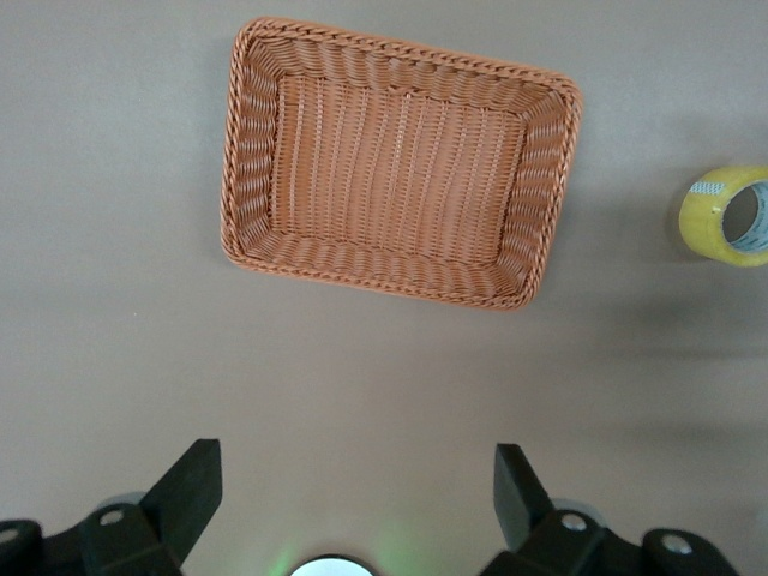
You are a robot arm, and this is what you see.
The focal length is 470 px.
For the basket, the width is 34.4 cm.
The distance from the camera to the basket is 52.6 cm.
